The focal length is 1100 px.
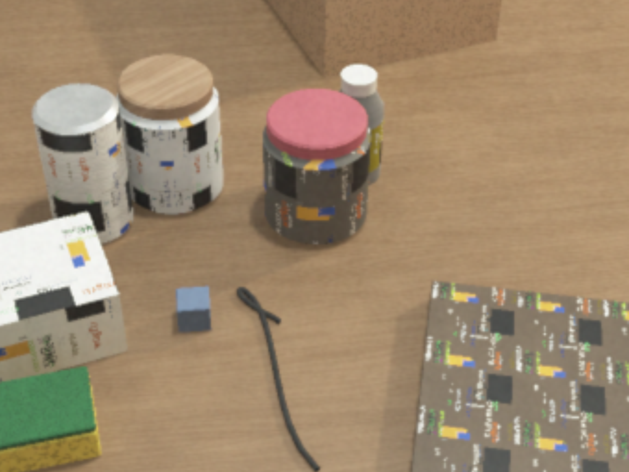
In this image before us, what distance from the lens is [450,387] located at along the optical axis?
2.567 ft

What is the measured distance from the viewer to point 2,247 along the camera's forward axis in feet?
2.727

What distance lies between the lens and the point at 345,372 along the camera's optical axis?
0.821 m

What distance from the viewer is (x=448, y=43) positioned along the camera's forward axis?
114.8 centimetres

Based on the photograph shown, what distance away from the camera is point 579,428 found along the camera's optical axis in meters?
0.755

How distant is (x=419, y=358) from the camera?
83.3 centimetres

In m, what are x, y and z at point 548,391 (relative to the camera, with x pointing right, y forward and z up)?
(0.168, 0.780, -0.112)

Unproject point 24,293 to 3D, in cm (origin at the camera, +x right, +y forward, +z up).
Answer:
(-20.6, 79.5, -4.1)

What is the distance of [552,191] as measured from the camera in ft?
3.222

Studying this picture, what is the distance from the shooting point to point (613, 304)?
845 mm

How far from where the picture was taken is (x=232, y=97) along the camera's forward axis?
3.566ft
